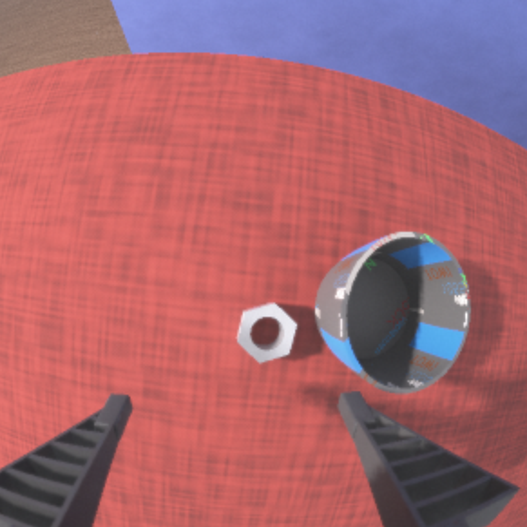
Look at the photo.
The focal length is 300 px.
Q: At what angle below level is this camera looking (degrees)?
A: 82 deg.
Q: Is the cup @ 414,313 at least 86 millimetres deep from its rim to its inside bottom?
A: Nope.
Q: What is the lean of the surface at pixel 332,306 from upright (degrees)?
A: 2 deg.
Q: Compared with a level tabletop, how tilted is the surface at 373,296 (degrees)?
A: 0 deg.
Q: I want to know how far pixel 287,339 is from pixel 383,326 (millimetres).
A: 58 millimetres.
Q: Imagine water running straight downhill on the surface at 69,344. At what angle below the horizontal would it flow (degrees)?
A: 0 deg.
